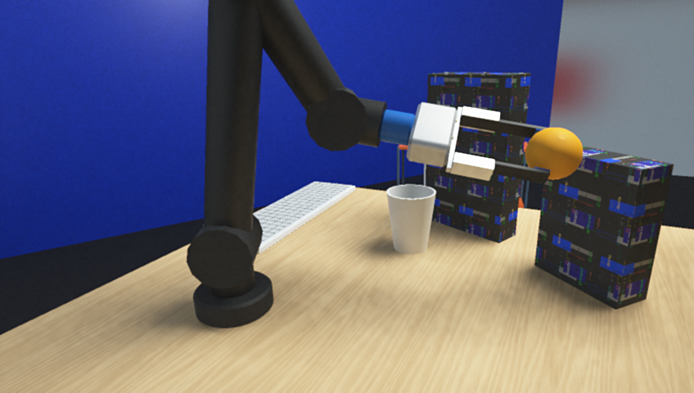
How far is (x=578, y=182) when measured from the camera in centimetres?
63.0

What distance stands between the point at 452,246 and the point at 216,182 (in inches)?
18.52

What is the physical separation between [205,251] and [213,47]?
25.7cm

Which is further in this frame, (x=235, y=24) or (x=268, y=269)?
(x=268, y=269)

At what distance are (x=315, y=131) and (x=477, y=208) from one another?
406 millimetres

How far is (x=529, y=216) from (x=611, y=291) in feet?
1.189

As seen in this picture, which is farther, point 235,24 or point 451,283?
point 451,283

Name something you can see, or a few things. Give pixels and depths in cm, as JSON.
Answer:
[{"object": "keyboard", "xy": [298, 210], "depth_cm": 99.6}, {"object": "cup", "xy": [411, 217], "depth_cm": 76.2}, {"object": "box", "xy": [604, 225], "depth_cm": 60.0}]

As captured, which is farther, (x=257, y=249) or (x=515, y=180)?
(x=515, y=180)

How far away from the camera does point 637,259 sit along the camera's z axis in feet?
1.931

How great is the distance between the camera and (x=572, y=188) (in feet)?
2.101

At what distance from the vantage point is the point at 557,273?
0.691m

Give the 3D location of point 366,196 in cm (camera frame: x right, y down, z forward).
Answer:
(5.1, 0.1, 112.9)

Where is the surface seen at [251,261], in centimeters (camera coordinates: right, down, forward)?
(-12.7, 8.7, 57.1)

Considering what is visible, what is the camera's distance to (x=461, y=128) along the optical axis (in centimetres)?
83.4

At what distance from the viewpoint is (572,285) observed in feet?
2.187

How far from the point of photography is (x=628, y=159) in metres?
0.593

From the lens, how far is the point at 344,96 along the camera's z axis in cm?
58.7
